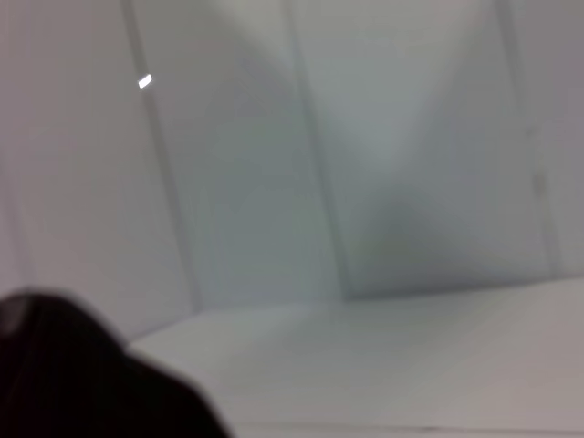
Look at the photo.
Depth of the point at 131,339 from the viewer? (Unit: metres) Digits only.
1.103
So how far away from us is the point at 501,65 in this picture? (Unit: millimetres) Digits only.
962
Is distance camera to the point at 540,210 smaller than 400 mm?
no
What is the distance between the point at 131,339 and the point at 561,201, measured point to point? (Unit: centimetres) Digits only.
83.7
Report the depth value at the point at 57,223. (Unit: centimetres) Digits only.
104.2
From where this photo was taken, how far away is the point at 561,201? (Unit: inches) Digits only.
37.3
